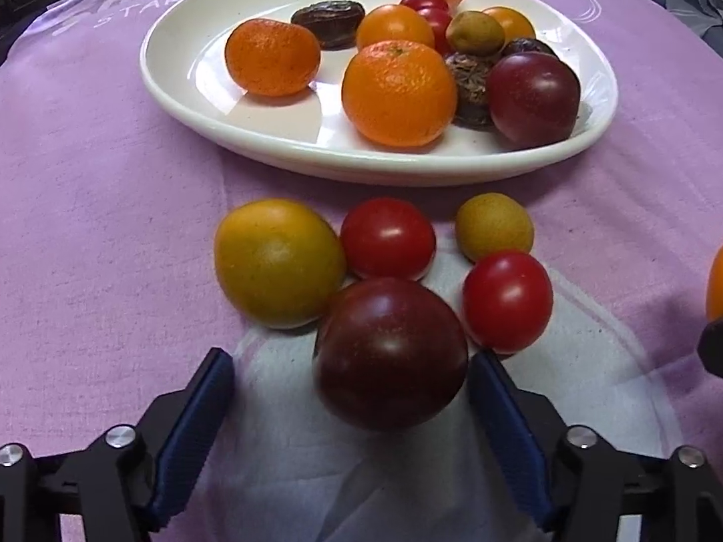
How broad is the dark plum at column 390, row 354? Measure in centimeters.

3.7 cm

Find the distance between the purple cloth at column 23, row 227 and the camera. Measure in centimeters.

15.1 cm

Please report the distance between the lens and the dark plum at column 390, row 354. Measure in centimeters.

8.9 cm

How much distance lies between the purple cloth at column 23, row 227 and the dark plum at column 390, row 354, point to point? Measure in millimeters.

180 mm

